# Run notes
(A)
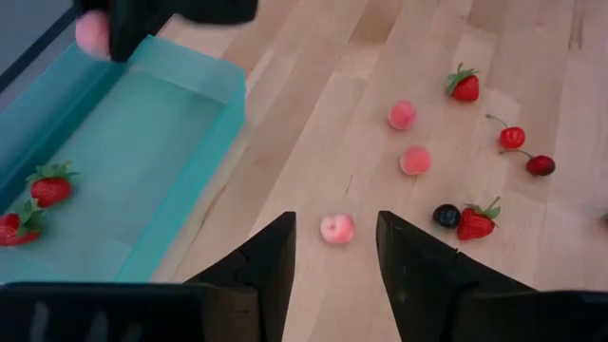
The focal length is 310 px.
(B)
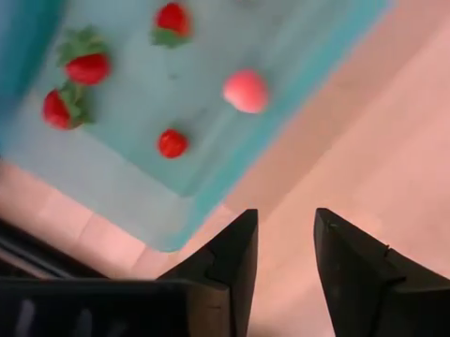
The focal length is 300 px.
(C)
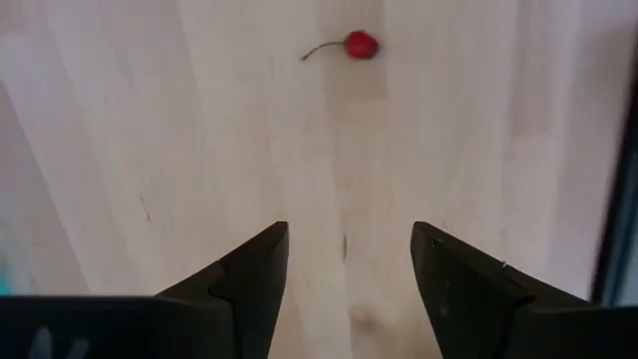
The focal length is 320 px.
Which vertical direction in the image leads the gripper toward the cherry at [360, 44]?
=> up
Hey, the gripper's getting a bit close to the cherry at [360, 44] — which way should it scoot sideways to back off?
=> left
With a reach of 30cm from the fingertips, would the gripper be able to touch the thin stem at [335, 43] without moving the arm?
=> Yes
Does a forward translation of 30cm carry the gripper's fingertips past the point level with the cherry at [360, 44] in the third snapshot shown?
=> Yes
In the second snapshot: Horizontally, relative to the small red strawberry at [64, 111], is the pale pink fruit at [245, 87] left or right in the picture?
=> right
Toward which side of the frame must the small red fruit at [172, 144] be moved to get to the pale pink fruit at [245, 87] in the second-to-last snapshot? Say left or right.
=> right
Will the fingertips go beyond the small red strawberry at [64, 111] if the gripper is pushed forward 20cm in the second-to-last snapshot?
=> Yes
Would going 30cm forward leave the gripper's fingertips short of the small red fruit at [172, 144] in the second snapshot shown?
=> No
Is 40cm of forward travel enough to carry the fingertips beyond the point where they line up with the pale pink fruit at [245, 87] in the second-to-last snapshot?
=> Yes
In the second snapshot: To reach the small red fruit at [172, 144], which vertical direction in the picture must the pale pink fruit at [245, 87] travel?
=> down
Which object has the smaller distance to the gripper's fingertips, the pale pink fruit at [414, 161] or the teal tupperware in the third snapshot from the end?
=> pale pink fruit
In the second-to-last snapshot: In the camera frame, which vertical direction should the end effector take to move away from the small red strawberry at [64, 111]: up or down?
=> down
